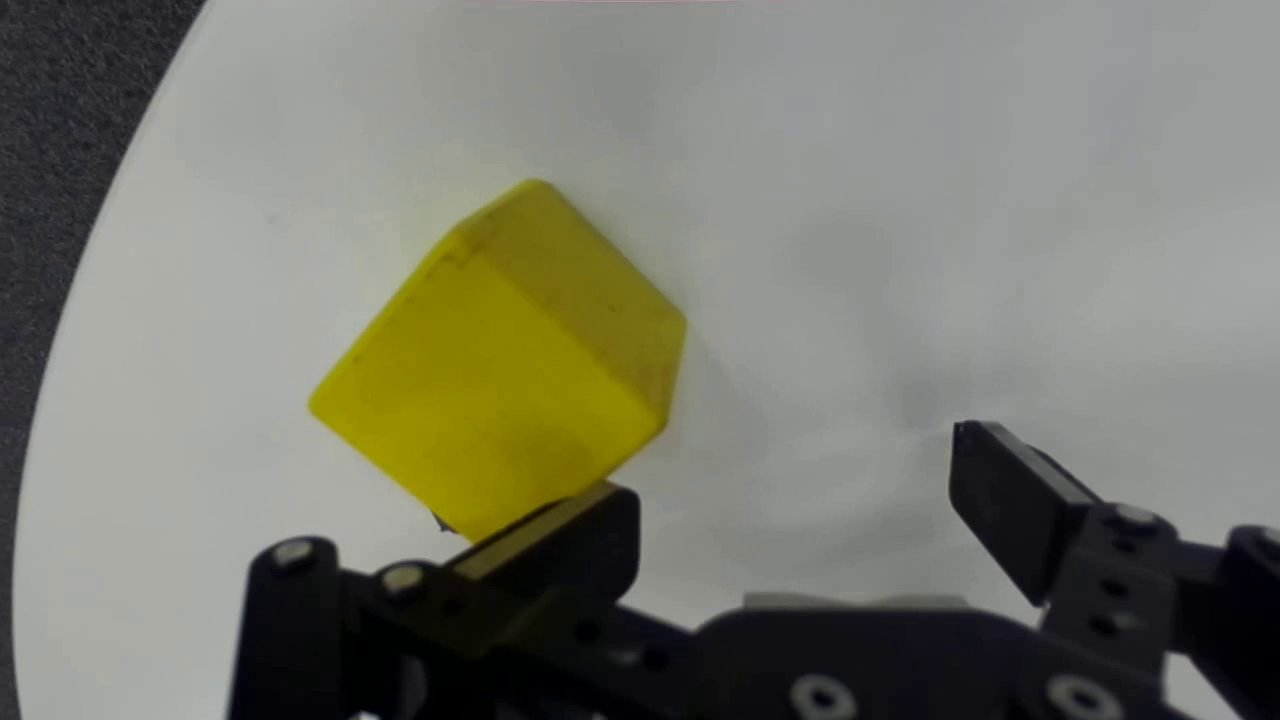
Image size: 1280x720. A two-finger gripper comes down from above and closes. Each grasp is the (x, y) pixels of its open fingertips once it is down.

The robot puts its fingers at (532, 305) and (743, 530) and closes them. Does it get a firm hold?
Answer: No

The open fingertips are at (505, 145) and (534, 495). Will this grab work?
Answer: Yes

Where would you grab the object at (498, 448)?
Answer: [[396, 235], [641, 459]]

